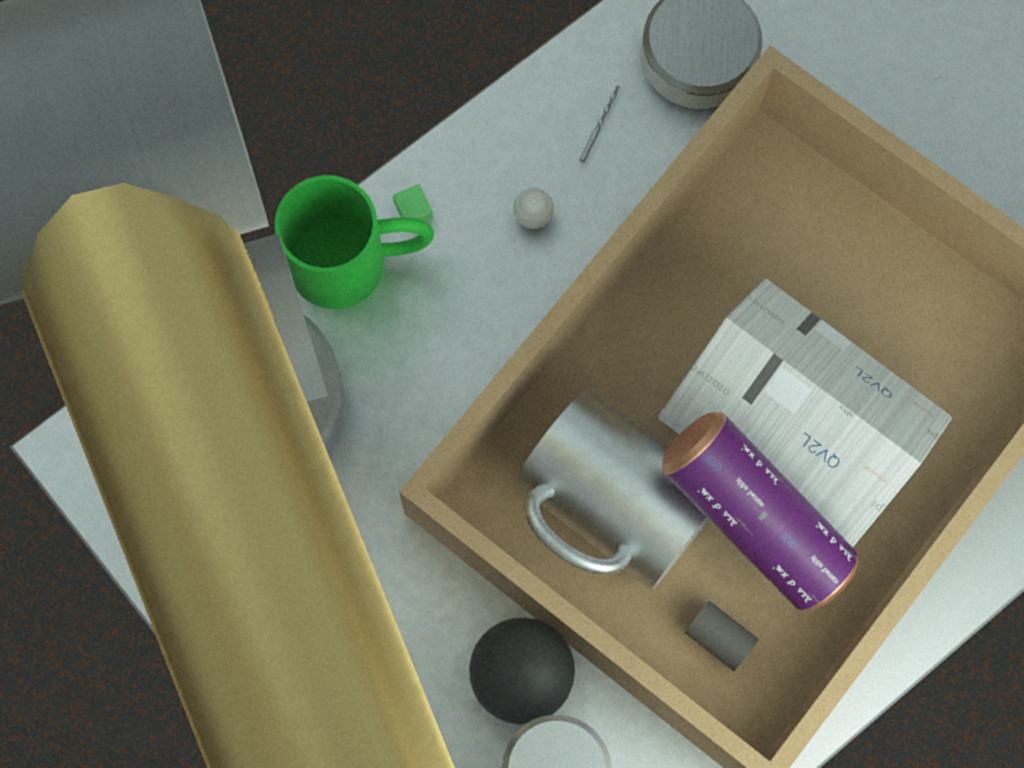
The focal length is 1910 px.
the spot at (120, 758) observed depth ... 196 cm
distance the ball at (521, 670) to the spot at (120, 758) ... 89 cm
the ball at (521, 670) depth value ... 120 cm
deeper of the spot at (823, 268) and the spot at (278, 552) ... the spot at (823, 268)
